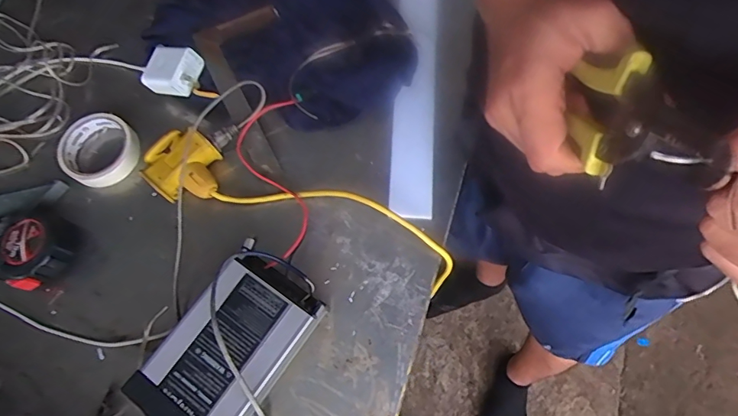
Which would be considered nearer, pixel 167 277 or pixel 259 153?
pixel 167 277

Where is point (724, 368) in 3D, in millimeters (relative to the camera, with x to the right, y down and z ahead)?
(884, 400, 1176)

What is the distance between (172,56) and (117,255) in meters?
0.253

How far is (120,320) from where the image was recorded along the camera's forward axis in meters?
0.528

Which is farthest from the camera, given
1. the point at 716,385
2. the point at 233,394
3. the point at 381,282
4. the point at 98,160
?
the point at 716,385

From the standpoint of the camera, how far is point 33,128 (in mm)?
624

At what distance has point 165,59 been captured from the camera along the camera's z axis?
0.593 m

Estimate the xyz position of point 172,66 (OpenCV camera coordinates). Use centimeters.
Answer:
(-24.3, -17.4, 58.3)

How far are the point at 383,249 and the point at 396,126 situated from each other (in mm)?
154

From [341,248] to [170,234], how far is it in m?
0.209

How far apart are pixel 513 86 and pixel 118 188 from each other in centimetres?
54.4

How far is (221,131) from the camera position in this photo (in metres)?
0.563

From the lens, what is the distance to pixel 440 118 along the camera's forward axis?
0.574 m

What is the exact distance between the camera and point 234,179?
0.600m

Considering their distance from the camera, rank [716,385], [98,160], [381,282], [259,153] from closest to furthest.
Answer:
[381,282]
[259,153]
[98,160]
[716,385]

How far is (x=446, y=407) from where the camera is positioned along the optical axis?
47.04 inches

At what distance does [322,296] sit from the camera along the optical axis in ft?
1.697

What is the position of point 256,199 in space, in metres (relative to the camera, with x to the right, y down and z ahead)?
(-0.133, -0.009, 0.558)

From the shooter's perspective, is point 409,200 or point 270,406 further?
point 409,200

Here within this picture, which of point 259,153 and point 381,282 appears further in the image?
point 259,153

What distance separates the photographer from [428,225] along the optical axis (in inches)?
21.15

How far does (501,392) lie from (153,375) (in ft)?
3.013

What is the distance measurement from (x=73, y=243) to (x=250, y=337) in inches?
10.04
